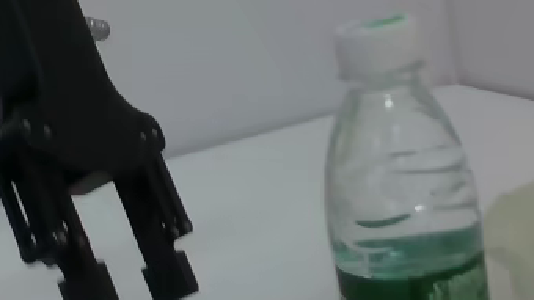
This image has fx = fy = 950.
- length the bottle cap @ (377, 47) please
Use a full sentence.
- The object referred to as the bottle cap @ (377, 47) is roughly 0.030 meters long.
